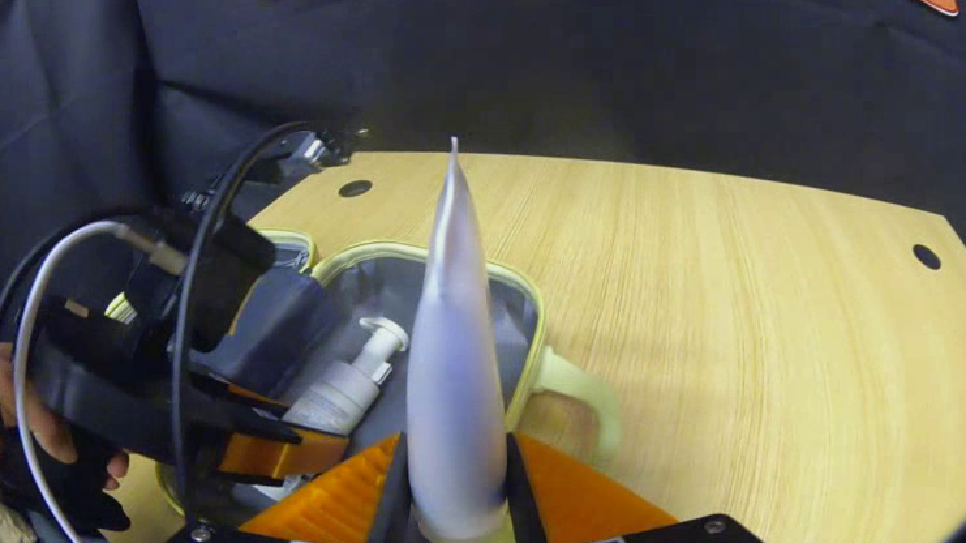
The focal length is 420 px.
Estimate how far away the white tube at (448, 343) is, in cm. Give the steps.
Real size ~ 2.4 cm
Endpoints: (411, 343), (493, 343)
Size in the image = 493 - 411 = 82 px
Depth = focal length * real size / size in the image = 420 * 2.4 / 82 = 12.3 cm
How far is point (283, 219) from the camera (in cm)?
58.0
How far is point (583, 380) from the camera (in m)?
0.263
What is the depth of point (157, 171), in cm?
77.7
